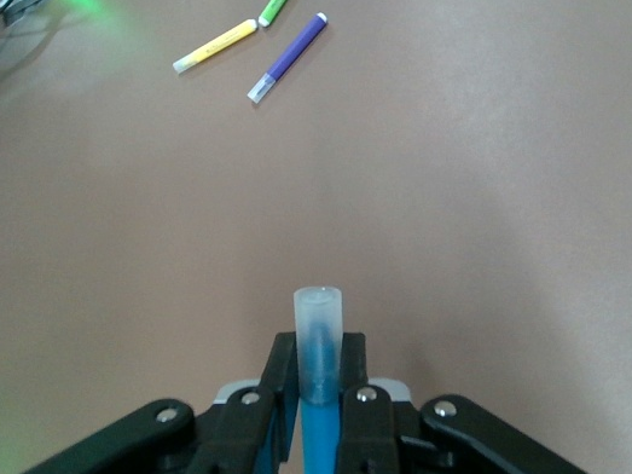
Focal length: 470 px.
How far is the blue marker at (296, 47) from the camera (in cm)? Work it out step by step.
Real span ≈ 13.1 cm
Edges: (251, 99), (324, 16)
Span in the image = √((324 - 251)² + (99 - 16)²) = 111 px
Distance = focal length × real span / span in the image = 470 × 13.1 / 111 = 55.5 cm
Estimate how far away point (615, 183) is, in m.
0.354
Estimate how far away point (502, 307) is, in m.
0.352
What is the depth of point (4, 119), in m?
0.806
